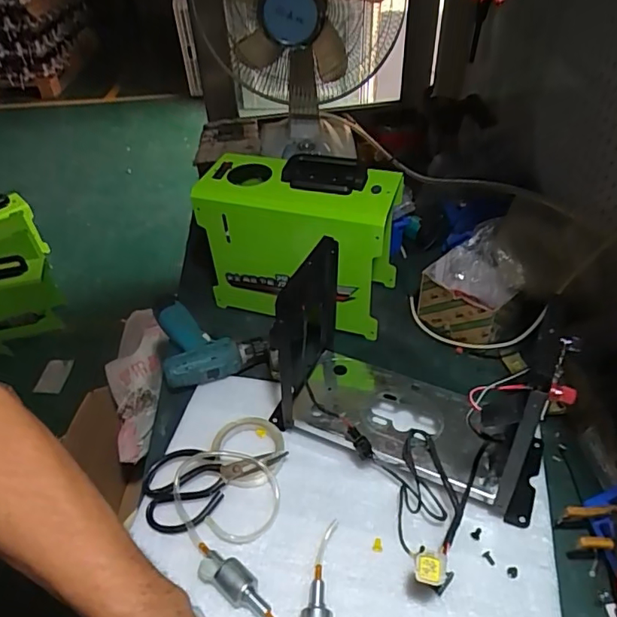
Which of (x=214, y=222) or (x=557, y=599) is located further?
(x=214, y=222)

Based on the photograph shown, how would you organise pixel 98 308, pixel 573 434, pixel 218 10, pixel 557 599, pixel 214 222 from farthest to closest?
pixel 98 308
pixel 218 10
pixel 214 222
pixel 573 434
pixel 557 599

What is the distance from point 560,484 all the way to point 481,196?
1.875ft

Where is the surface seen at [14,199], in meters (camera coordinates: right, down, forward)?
(-1.122, -0.418, 1.946)

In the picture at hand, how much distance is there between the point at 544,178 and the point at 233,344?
894mm

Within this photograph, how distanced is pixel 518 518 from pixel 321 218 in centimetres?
46.4

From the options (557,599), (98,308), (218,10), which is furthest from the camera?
(98,308)

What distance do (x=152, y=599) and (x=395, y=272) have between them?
692mm

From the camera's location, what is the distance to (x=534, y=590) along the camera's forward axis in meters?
0.569

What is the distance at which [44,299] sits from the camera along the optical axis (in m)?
1.711

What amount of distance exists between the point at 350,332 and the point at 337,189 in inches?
9.78

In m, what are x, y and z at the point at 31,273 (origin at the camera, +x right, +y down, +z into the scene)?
(-0.930, -0.117, 1.708)

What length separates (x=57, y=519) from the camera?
0.351 m

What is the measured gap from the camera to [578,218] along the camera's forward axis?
0.775 m

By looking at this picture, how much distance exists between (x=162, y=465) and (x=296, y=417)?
186 millimetres

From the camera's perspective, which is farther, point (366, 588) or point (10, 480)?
point (366, 588)

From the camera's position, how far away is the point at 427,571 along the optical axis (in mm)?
504

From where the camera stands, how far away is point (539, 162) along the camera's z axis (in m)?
1.194

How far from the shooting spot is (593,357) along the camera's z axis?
714 mm

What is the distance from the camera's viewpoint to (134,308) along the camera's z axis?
5.937ft

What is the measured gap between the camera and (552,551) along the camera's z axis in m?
0.604

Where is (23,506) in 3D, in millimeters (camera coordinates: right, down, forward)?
(-193, 134, 346)
